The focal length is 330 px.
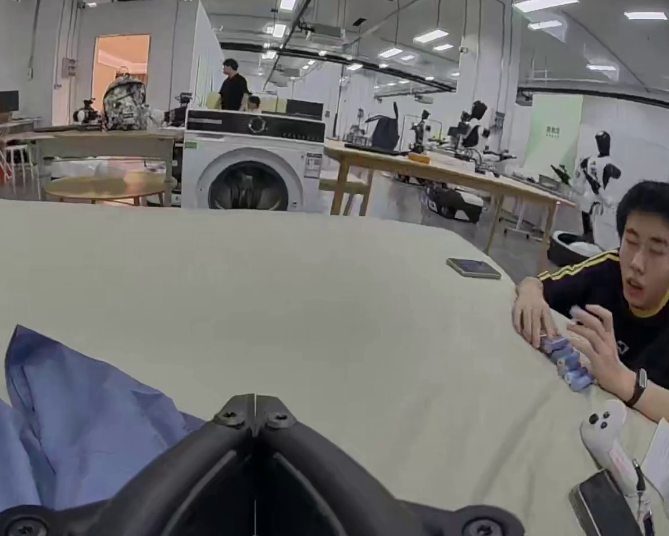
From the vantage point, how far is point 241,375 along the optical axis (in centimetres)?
33.4

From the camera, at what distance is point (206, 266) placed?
1.771 feet

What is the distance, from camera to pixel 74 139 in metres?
1.067

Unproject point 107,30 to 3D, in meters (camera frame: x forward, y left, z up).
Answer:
(3.986, 3.918, 4.475)

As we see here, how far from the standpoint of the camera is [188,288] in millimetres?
463

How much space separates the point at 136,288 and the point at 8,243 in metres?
0.358

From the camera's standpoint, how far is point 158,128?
1.305 m

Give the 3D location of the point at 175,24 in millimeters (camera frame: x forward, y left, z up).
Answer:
(4411, 2620, 4470)

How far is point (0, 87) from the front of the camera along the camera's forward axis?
2.758 meters

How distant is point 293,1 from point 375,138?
5.920 m

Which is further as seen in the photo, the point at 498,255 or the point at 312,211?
the point at 498,255

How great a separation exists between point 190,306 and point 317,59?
27.793 feet

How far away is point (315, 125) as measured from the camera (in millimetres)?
1298

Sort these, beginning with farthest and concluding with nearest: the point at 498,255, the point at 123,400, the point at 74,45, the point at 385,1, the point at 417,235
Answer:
the point at 385,1, the point at 74,45, the point at 498,255, the point at 417,235, the point at 123,400

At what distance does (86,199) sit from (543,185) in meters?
5.038

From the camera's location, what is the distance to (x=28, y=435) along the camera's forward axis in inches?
6.63

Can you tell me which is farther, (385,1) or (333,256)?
(385,1)

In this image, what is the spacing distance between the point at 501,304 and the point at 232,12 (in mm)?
9231

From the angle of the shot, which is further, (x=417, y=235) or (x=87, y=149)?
(x=87, y=149)

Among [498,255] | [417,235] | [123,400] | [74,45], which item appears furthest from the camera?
[74,45]

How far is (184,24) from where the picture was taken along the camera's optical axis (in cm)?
447.5

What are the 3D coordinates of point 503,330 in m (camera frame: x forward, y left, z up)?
(0.541, -0.303, -0.109)

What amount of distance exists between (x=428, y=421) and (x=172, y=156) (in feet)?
5.066
